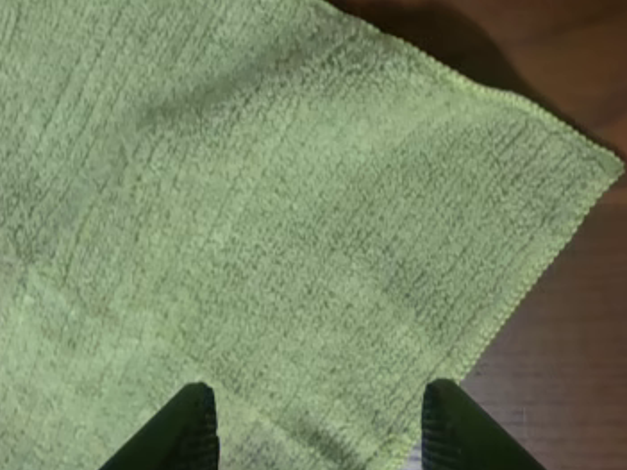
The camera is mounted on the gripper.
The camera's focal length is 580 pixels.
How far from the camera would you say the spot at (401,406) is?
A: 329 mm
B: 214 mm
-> B
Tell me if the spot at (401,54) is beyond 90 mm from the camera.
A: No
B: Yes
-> B
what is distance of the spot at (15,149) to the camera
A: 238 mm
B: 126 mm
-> A
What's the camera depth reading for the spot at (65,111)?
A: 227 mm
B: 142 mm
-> A
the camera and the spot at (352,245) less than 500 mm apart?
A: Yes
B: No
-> A
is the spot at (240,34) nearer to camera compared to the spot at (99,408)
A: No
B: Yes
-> B
